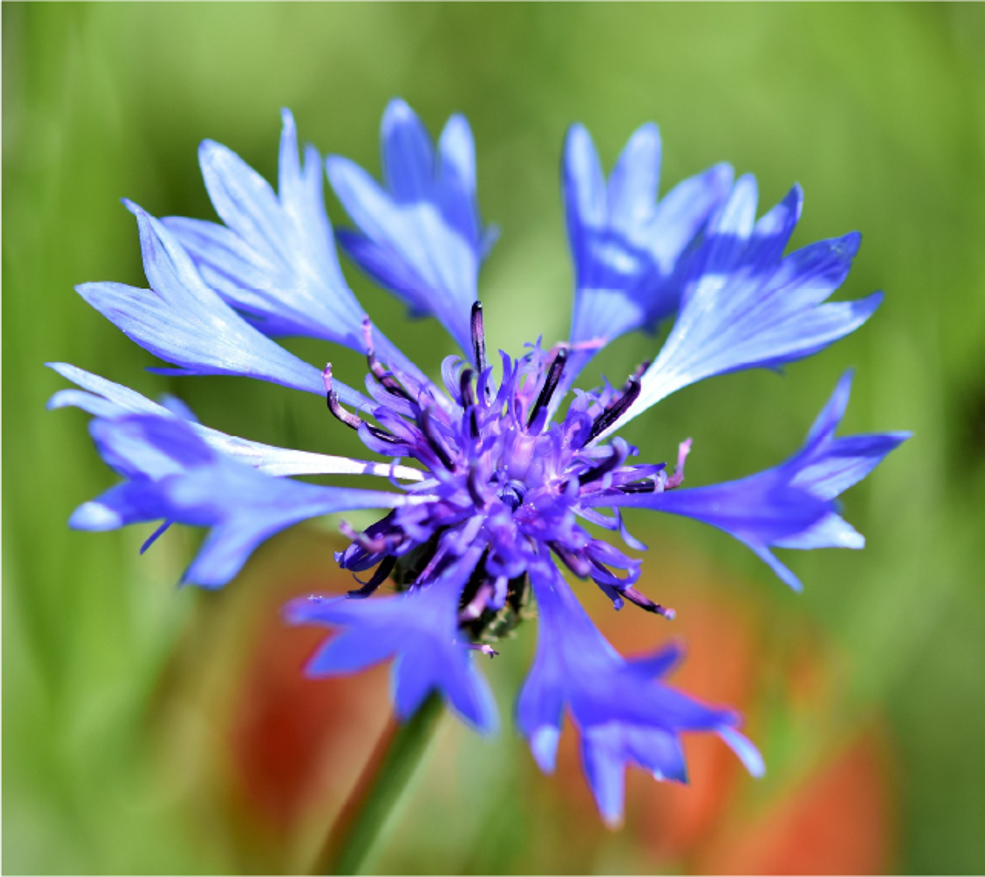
**What is the direct line distance between the blue flower at pixel column 481, row 421 and the blue petal at pixel column 223, row 443? Tell me briefly.**
Around 14 mm, point to point.

**What is the distance between the camera and point column 155, row 682? Answer in a sentence.**
I'd estimate 98 mm.

**Along the viewing direction, how far away is point column 292, row 211? Tell me briefly.**
About 87 mm from the camera.

